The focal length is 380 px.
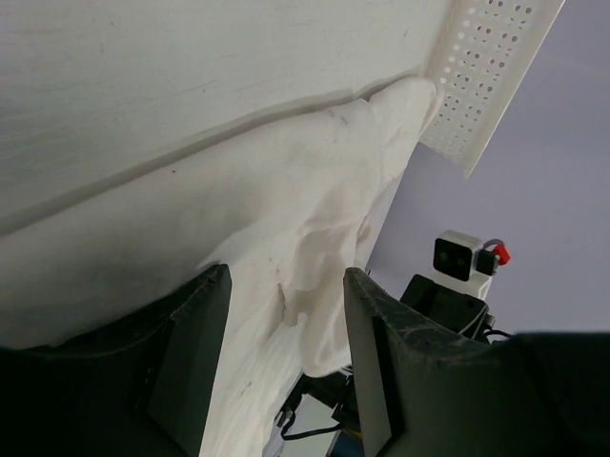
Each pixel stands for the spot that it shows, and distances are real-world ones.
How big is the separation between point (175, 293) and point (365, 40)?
158mm

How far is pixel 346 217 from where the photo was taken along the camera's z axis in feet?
0.755

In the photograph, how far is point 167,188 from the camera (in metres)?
0.098

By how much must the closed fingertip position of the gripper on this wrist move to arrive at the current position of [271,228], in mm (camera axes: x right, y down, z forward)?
(-7, -18, 22)

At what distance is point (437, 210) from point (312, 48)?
64.1 cm

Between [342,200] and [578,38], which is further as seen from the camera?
[578,38]

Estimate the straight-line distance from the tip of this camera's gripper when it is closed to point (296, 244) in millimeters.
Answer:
69

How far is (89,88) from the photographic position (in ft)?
0.226

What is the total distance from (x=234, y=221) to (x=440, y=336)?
0.084 metres

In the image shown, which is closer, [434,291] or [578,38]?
[434,291]

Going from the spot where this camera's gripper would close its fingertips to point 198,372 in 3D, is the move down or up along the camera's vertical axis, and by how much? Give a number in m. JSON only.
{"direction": "down", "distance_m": 0.024}

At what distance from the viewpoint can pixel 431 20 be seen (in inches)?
11.94

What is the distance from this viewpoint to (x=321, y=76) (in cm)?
16.3

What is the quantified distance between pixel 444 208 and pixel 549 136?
0.206m

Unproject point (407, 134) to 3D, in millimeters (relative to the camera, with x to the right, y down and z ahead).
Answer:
(98, -87, 334)

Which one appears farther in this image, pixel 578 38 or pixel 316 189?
pixel 578 38

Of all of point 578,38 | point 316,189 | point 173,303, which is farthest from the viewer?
point 578,38

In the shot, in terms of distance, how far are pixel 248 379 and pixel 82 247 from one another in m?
0.225

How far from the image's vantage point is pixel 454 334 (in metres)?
0.081

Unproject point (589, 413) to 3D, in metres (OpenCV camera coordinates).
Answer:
(0.024, 0.015, 0.030)

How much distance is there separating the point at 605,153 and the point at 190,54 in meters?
0.677

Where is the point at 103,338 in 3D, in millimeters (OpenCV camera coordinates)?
(-41, 22, 77)

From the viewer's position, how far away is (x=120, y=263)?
9.3 cm

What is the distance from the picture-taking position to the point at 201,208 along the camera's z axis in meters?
0.115

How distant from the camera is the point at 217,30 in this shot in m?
0.093

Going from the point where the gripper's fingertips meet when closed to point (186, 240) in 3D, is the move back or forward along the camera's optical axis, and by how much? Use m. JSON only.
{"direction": "back", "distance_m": 0.034}

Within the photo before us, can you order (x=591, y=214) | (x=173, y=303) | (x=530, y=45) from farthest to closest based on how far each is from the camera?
(x=591, y=214)
(x=530, y=45)
(x=173, y=303)
